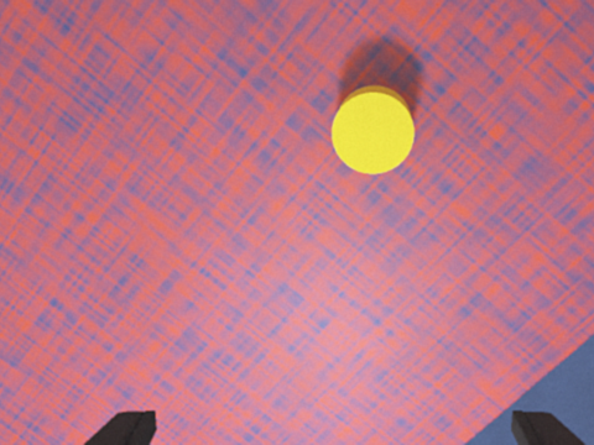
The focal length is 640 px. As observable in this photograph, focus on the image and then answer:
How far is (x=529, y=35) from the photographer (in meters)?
0.388

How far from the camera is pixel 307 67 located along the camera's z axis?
0.412 meters

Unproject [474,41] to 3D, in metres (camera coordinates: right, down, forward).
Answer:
(0.110, -0.112, 0.393)

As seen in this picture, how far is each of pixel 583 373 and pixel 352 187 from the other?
35.26 inches

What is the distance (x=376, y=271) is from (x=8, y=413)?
326 millimetres

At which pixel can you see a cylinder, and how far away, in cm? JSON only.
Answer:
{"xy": [373, 130], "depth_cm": 38.3}

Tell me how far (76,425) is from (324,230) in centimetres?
26.7

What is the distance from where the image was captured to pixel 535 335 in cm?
44.9

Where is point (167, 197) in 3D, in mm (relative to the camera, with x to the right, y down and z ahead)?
(-91, -18, 453)

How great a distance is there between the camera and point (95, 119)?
442 millimetres

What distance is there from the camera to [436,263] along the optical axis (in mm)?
442

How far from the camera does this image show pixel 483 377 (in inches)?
18.31

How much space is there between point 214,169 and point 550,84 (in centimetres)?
22.5

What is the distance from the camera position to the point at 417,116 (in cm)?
41.2

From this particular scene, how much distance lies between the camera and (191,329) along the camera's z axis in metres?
0.484
